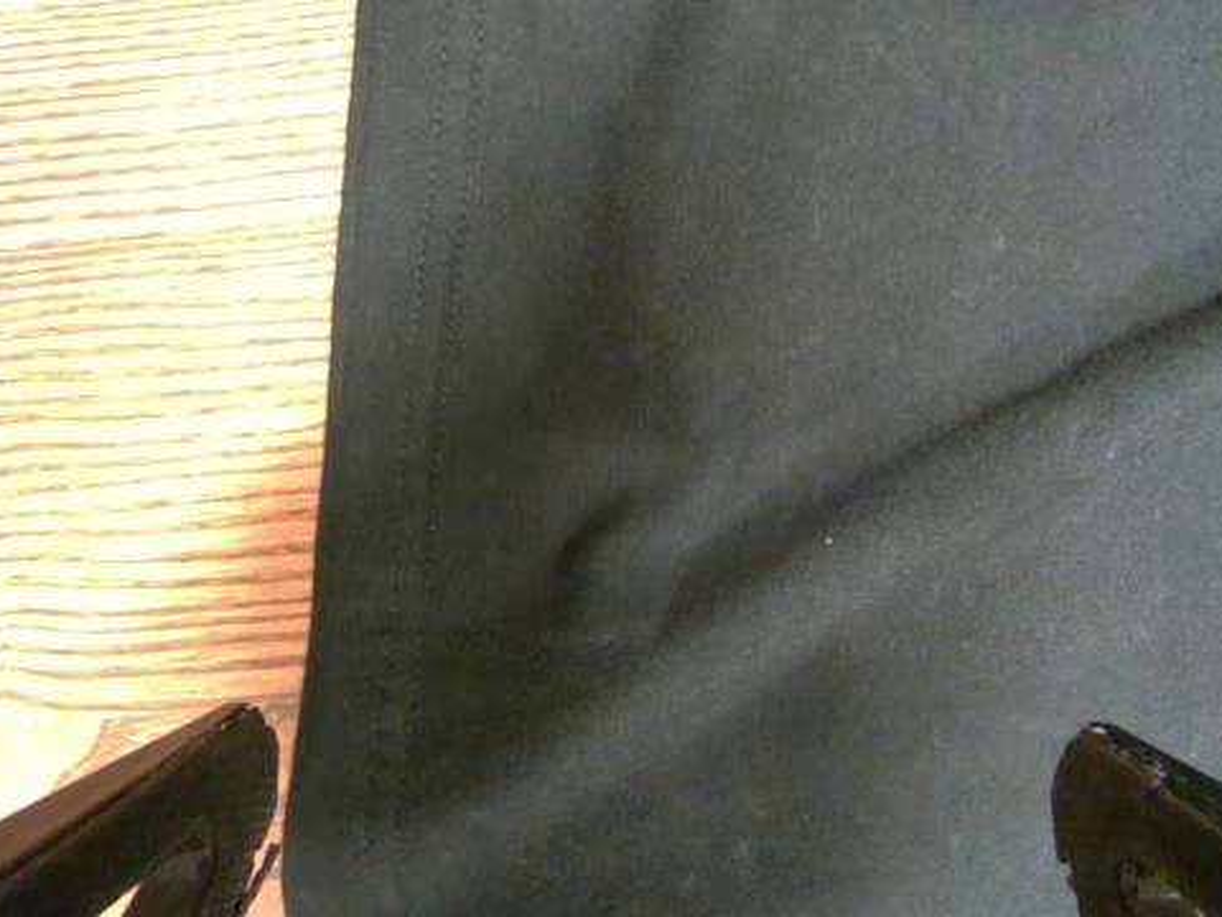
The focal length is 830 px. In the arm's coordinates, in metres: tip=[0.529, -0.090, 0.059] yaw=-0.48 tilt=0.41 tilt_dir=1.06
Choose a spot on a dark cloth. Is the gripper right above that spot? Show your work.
Dark cloth: pixel (910, 334)
Going straight down, the gripper lands at: (662, 621)
Error right in the image: about 0.046 m
Error up in the image: about 0.054 m
Image right, in the arm's axes = (cos(yaw), sin(yaw)) = (cos(-0.48), sin(-0.48)) = (0.887, -0.462)
Image up, in the arm's axes = (-sin(yaw), cos(yaw)) = (0.462, 0.887)
Move = error right * image right + error up * image up = 0.046 * (0.887, -0.462) + 0.054 * (0.462, 0.887) = (0.066, 0.027) m
Target = tip + move = (0.529, -0.090) + (0.066, 0.027) = (0.595, -0.063) m
Length of the move = sqrt(0.066^2 + 0.027^2) = 0.071 m
Lined up (within 0.02 m)? 0.071 >= 0.02, so no
